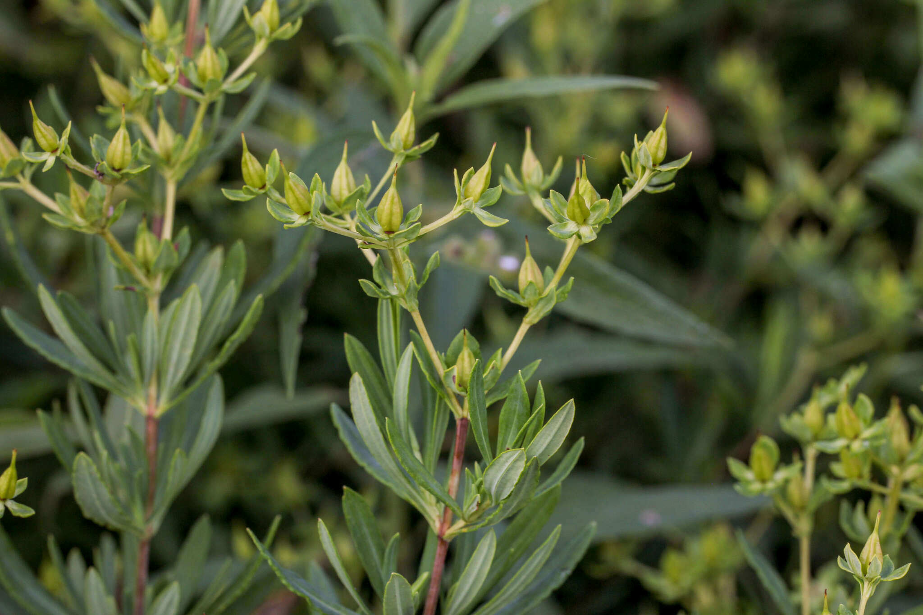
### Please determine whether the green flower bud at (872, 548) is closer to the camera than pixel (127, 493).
Yes.

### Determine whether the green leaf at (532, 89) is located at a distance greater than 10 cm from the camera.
Yes.

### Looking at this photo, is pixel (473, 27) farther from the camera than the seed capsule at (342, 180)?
Yes.

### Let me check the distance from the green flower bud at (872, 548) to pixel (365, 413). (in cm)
I'd say 8 cm.

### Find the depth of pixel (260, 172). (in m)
I'd say 0.20 m.

